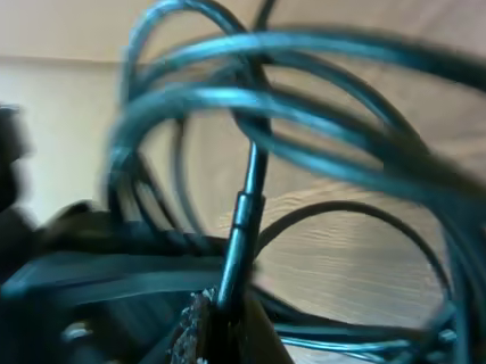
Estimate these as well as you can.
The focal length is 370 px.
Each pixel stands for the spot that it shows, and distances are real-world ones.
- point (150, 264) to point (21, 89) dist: 84.5 centimetres.
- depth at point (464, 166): 23.3 centimetres.
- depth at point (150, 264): 12.8 centimetres.
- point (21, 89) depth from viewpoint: 79.8 centimetres.
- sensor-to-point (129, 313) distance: 13.1 centimetres.
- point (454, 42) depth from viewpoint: 23.1 centimetres.
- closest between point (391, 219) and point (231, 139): Point (391, 219).
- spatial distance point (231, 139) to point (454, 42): 53.8 centimetres.
